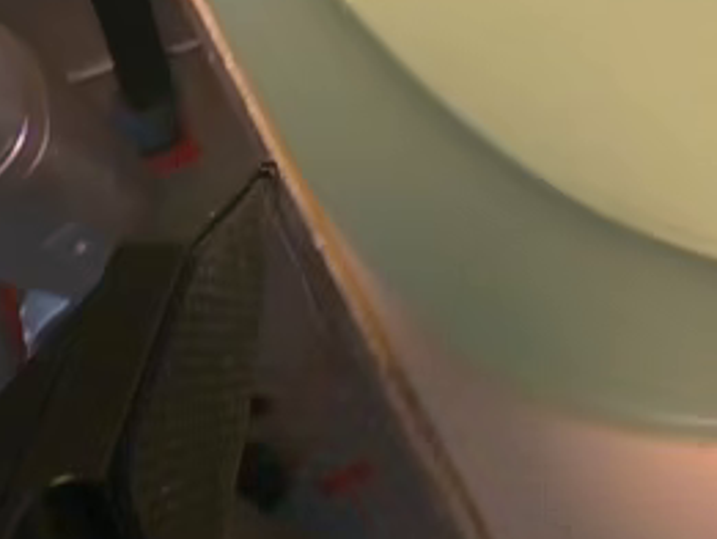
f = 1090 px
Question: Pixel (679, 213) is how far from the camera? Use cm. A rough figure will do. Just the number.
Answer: 16

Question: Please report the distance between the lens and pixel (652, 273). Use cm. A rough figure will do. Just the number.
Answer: 15

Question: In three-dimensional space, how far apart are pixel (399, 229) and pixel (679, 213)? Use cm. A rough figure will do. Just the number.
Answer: 4

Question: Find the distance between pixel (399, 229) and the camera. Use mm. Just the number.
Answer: 157

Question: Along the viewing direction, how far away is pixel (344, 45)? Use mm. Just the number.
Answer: 178

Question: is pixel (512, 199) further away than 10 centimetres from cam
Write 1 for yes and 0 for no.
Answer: 1

